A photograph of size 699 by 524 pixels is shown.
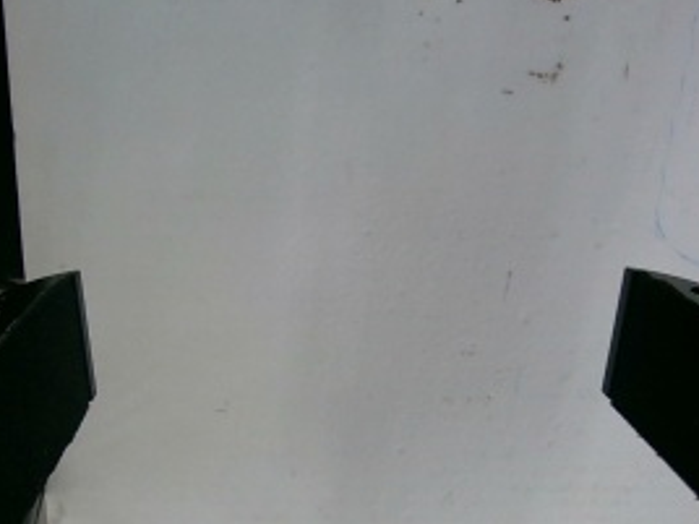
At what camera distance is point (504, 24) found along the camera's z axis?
0.827 feet

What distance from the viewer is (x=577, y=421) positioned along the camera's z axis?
0.309 meters

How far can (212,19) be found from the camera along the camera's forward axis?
24.2cm

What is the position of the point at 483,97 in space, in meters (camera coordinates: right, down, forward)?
(0.059, -0.073, 0.260)

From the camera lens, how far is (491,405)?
30.3 centimetres

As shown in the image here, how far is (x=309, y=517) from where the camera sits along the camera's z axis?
315 millimetres

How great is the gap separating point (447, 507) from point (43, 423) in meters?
0.282

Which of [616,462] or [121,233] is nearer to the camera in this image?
[121,233]

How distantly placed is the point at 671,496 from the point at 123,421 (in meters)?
0.298

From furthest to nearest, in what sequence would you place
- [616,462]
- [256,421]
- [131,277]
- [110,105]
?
[616,462]
[256,421]
[131,277]
[110,105]

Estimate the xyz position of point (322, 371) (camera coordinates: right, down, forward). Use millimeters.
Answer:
(-15, 56, 291)

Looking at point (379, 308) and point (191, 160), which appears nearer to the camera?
point (191, 160)

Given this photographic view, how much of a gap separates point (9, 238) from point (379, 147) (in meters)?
0.256

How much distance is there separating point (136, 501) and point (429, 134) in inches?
9.88

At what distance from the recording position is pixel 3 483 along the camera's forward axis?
6.8cm

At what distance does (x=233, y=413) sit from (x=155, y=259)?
3.60 inches

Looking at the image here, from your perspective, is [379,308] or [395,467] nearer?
[379,308]

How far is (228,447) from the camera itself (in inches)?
11.82

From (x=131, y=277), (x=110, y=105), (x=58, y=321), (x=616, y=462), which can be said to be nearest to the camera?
(x=58, y=321)

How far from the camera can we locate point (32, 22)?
236 mm

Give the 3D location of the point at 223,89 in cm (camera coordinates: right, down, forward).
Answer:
(-5.7, -7.8, 25.0)

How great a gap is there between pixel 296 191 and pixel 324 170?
17mm

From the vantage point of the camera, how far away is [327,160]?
0.860 feet
